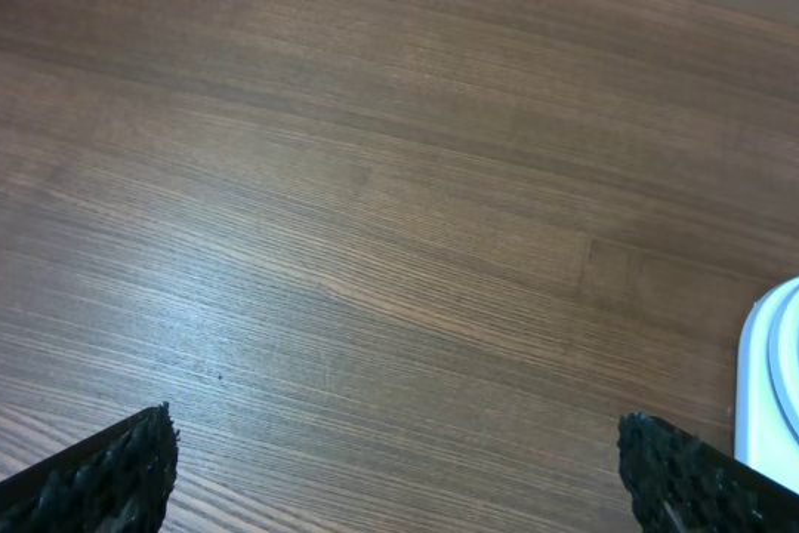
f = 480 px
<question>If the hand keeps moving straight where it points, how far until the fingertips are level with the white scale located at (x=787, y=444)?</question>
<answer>The white scale located at (x=787, y=444) is 12.4 centimeters ahead.</answer>
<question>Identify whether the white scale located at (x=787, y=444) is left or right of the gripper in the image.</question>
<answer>Easy: right.</answer>
